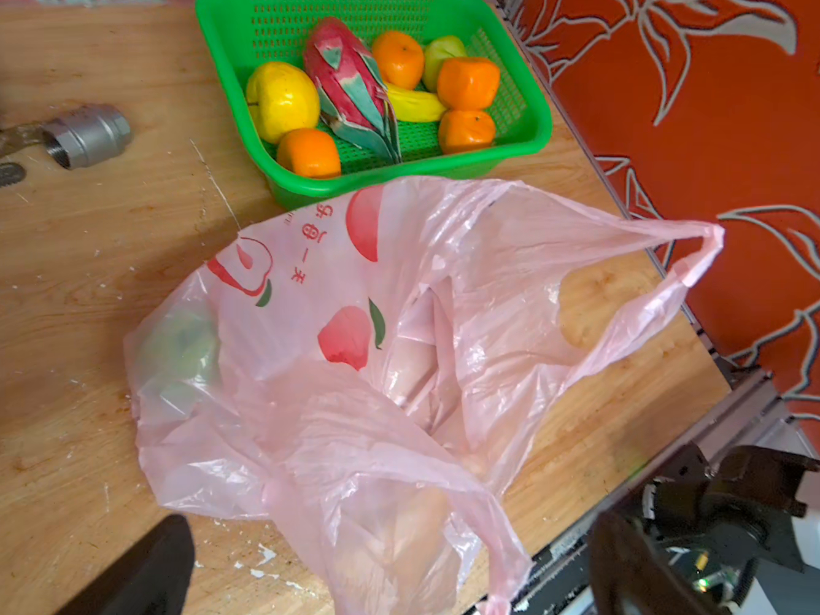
> How wide do my fingers need to spread to hold the dragon fruit seen at column 339, row 61, in inches?
Around 2.9in across.
> The green basket seen at column 261, row 8 and the banana seen at column 417, row 105: distance, in inches?
I'd say 8.1in.
> Which is more close to camera, the green fruit seen at column 445, row 48 or the green basket seen at column 261, row 8?
the green basket
> From the camera, how far is the banana seen at column 417, row 105, in inches?
Roughly 21.2in from the viewpoint.
